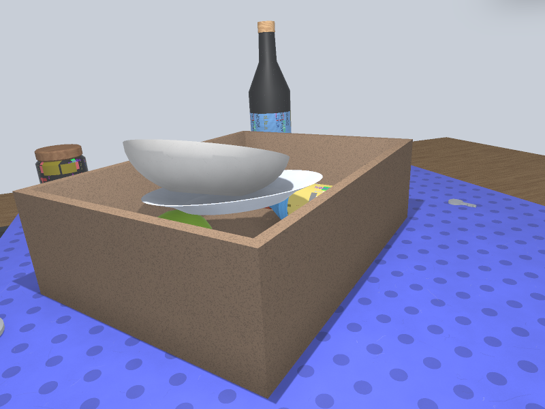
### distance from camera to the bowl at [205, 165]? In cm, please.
~35.8 centimeters

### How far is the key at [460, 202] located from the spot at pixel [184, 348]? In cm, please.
~50.9 centimeters

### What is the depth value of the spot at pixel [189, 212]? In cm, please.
~39.9 centimeters

